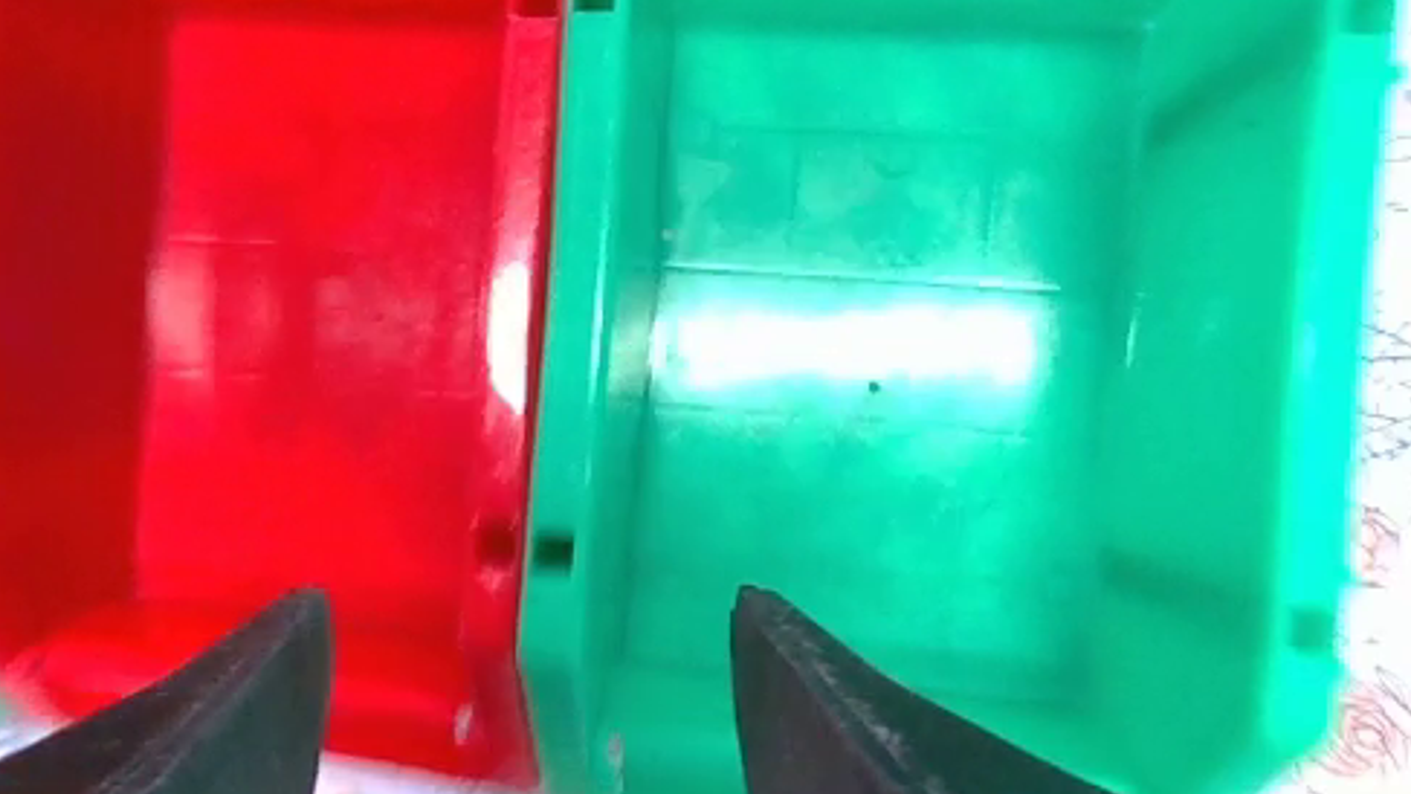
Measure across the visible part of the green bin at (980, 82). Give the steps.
Real size ≈ 11.8 cm
Opposite edges: (554, 249), (1360, 313)
Apparent size = √((1360 - 554)² + (313 - 249)²) = 809 px
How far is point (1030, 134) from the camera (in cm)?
24.0
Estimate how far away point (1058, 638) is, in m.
0.242
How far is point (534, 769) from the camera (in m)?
0.216
